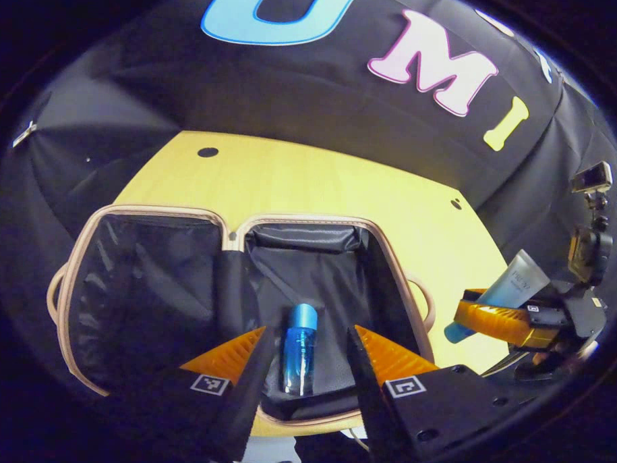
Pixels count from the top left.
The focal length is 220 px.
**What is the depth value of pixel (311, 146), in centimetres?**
62.4 cm, roughly.

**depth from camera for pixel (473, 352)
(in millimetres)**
It's roughly 295 mm from the lens.

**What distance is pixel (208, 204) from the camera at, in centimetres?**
I'd estimate 38.5 cm.

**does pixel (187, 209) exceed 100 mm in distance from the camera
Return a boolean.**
true

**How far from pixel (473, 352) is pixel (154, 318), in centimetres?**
Estimated: 58.5 cm.

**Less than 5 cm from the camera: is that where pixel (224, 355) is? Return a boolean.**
false

